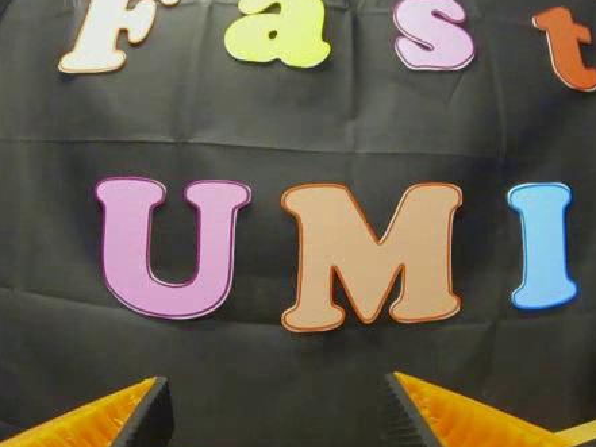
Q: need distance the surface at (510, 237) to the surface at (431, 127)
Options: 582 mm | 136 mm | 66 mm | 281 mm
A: 281 mm
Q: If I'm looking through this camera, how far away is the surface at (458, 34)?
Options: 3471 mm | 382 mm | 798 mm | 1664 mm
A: 798 mm
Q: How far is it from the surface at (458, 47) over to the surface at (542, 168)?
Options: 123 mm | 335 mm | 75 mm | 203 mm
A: 335 mm
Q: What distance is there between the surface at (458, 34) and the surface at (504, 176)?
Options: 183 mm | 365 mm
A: 365 mm
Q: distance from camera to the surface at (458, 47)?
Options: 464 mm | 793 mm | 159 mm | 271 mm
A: 793 mm
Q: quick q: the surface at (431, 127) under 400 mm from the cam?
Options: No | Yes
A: No
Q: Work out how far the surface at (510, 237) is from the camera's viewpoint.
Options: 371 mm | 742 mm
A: 742 mm
